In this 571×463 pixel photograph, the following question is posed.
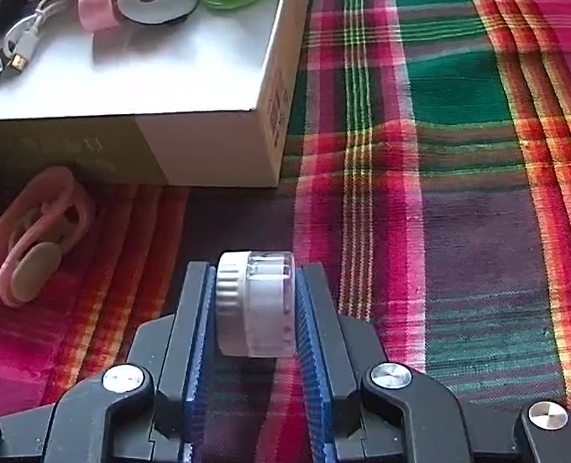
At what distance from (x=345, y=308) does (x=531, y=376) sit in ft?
0.18

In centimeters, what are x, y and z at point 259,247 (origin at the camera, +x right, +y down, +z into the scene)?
(-0.8, 0.5, 15.8)

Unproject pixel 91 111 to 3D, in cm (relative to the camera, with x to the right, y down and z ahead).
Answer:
(-8.4, -5.0, 20.7)

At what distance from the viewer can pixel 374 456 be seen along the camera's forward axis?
0.240 feet

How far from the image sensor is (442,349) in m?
0.13

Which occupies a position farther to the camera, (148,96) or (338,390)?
(148,96)

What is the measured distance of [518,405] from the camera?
0.12 meters

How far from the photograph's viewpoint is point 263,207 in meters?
0.17

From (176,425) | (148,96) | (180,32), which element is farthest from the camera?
(180,32)

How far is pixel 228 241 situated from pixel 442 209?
0.220 ft

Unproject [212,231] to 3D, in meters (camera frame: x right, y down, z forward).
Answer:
(-0.023, 0.000, 0.164)

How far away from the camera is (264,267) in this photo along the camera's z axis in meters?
0.12

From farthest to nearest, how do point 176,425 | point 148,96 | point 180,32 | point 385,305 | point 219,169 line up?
point 180,32, point 148,96, point 219,169, point 385,305, point 176,425

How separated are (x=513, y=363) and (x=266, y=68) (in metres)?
0.11

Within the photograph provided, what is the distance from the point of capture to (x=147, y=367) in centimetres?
8.8

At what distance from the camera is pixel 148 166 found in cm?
16.6

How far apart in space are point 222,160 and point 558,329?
112mm

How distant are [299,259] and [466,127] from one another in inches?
2.96

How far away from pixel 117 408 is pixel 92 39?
218mm

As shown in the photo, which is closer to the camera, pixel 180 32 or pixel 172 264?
pixel 172 264

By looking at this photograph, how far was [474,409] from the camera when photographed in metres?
0.08

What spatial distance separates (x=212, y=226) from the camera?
16.5cm

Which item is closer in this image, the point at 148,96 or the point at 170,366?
the point at 170,366
